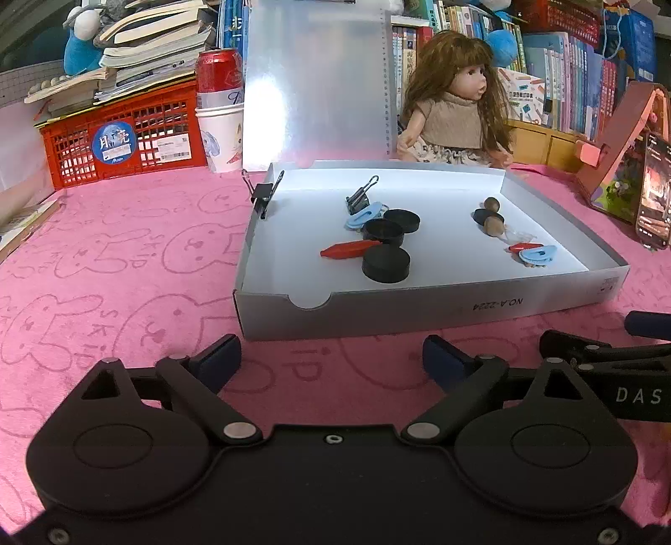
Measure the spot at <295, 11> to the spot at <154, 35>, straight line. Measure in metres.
~0.224 metres.

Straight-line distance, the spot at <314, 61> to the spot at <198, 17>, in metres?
~0.199 metres.

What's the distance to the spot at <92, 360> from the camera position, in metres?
~0.143 metres.

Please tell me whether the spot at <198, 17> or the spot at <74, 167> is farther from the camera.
The spot at <74, 167>.

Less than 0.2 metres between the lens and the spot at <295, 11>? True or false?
False.

